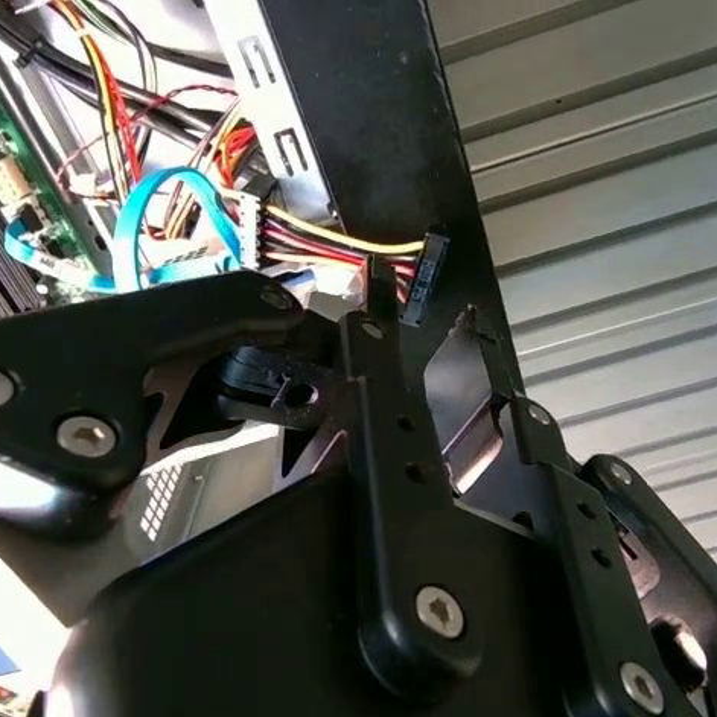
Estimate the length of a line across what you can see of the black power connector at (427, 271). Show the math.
Physical size ≈ 2.4 cm
Edges: (410, 324), (440, 235)
Size in the image = √((440 − 410)² + (324 − 235)²) = 94 px
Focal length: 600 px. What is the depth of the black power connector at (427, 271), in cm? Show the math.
Depth = focal length × physical size ÷ size in the image = 600 × 2.4 ÷ 94 = 15.3 cm
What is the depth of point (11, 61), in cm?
28.0
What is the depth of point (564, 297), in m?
0.359
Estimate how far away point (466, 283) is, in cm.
16.5
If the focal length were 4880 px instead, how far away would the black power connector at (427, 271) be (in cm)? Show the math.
Depth = focal length × physical size ÷ size in the image = 4880 × 2.4 ÷ 94 = 124.6 cm
